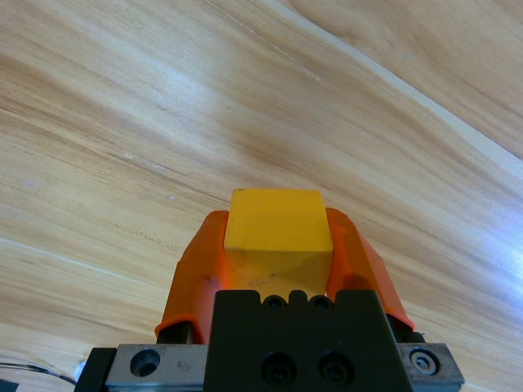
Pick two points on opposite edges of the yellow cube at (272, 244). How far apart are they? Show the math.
True size ≈ 4.1 cm
Endpoints: (224, 244), (332, 244)
Size in the image = 332 - 224 = 108 px
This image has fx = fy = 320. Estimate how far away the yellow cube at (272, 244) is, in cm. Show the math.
Depth = focal length × true size / size in the image = 320 × 4.1 / 108 = 12.1 cm
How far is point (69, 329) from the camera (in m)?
0.276
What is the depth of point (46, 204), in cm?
21.3
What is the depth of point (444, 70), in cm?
18.8
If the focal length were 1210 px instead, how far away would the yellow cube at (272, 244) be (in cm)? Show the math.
Depth = focal length × true size / size in the image = 1210 × 4.1 / 108 = 45.9 cm
